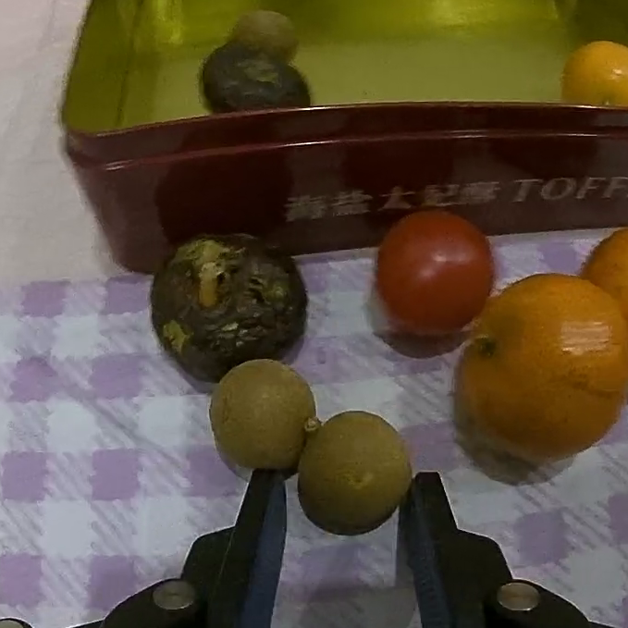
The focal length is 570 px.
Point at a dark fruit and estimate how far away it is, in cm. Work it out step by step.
Location: (228, 300)
Endpoints: (154, 329), (299, 272)
Size in pixels = sqrt((299 - 154)^2 + (329 - 272)^2) = 156 px
Actual size ≈ 3.7 cm
Depth = focal length * actual size / size in pixels = 570 * 3.7 / 156 = 13.5 cm
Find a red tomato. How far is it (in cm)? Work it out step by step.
Location: (434, 262)
Endpoints: (434, 210), (434, 335)
Size in pixels = 335 - 210 = 125 px
Actual size ≈ 3.1 cm
Depth = focal length * actual size / size in pixels = 570 * 3.1 / 125 = 14.1 cm
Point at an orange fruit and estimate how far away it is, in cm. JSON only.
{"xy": [547, 358], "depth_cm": 10.9}
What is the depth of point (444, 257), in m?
0.131
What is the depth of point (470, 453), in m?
0.135
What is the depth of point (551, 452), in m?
0.114
